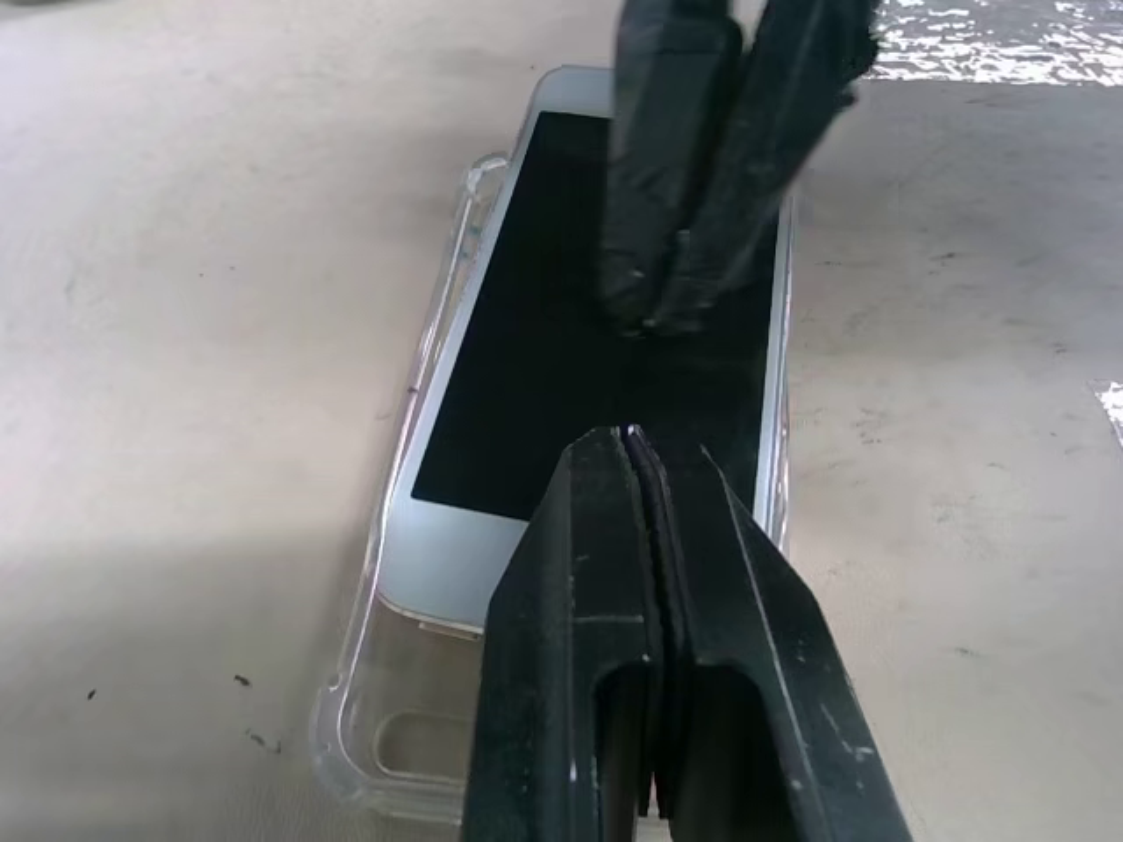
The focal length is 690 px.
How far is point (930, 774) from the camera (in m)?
0.085
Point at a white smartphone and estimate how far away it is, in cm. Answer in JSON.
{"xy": [532, 372], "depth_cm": 11.4}
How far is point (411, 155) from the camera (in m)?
0.151
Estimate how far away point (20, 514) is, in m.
0.103
